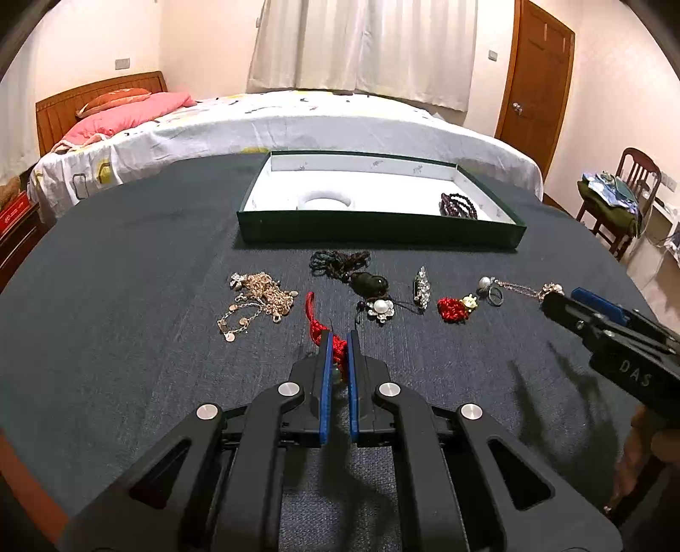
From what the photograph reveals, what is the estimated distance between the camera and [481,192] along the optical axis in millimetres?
349

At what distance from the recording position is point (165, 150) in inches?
21.38

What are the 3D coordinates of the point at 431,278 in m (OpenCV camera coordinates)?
(0.082, 0.003, 0.227)

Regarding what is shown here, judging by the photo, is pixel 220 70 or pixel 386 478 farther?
pixel 220 70

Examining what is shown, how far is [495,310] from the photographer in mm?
201

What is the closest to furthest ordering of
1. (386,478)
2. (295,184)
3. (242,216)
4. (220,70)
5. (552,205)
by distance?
(386,478)
(242,216)
(295,184)
(220,70)
(552,205)

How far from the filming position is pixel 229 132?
548 mm

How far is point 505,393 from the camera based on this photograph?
142 mm

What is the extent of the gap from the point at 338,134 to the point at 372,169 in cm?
22.9

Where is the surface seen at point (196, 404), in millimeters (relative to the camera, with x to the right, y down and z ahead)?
(-86, 78, 125)

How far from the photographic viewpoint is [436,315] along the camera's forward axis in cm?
19.5

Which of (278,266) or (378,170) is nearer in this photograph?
(278,266)

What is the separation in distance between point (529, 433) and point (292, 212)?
0.847 feet

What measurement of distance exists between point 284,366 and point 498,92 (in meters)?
2.49

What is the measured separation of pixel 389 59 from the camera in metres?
1.36

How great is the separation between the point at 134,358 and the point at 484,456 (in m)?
0.20

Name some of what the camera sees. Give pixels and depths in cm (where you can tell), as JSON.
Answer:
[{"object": "black cord pendant", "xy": [348, 272]}, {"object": "chair", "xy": [607, 212]}, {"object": "crystal clip", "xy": [421, 287], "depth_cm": 20.6}, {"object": "red cord ornament", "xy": [315, 325]}, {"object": "bed", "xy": [297, 126], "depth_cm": 55.2}]

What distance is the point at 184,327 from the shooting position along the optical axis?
0.17 metres
